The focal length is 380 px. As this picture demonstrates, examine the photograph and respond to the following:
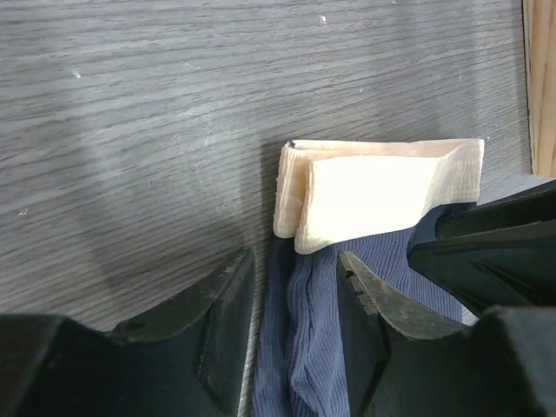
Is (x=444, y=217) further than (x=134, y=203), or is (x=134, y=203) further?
(x=444, y=217)

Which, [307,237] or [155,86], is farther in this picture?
[307,237]

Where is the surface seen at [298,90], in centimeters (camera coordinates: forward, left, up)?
(15.3, -0.9, 4.8)

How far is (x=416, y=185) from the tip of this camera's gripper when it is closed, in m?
0.066

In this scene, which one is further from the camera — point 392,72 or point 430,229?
point 430,229

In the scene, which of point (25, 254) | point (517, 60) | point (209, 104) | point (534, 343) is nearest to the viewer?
point (534, 343)

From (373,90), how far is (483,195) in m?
0.125

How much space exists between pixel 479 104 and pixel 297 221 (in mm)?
154

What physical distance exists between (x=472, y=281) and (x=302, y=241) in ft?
0.277

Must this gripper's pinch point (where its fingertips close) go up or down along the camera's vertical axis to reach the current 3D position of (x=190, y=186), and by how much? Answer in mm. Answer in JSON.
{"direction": "up", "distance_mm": 27}

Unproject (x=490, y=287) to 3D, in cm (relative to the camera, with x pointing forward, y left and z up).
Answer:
(16.3, -9.6, -3.6)

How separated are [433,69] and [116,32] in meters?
0.155

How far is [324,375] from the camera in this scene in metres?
0.172

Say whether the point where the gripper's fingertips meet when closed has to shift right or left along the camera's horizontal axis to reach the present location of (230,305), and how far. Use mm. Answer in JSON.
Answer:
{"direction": "left", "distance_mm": 18}

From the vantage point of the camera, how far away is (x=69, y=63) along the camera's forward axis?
0.362 ft

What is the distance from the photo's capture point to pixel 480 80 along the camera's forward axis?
221 mm

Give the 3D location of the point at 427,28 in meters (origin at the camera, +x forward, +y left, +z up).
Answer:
(0.188, -0.077, 0.093)

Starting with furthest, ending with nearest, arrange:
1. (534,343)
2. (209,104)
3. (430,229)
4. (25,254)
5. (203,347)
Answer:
(430,229)
(209,104)
(25,254)
(203,347)
(534,343)

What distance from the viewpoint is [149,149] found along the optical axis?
126 mm

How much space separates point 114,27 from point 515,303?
0.605ft

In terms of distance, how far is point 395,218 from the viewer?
6.58 inches

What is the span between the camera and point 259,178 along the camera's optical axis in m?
0.150

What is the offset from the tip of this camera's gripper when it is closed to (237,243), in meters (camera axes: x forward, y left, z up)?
(0.000, 0.022, 0.005)

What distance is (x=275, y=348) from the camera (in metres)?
0.162

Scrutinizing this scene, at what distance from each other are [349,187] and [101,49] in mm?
96

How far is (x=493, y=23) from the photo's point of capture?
0.716 feet

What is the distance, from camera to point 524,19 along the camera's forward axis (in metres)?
0.235
